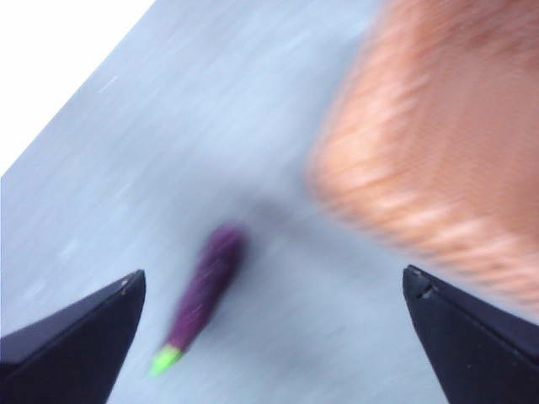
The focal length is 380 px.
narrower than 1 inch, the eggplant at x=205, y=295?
Nope.

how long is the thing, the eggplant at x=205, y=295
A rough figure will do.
6 inches.

